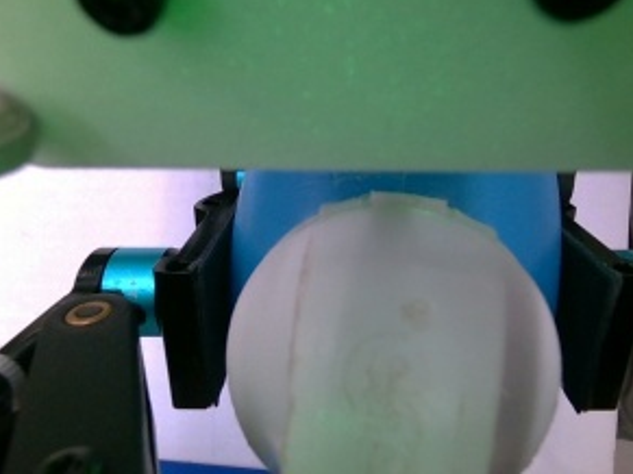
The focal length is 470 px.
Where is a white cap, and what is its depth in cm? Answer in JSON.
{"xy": [388, 333], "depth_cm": 5.7}
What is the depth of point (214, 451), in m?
0.36
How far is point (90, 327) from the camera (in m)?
0.07
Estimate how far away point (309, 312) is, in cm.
5.9
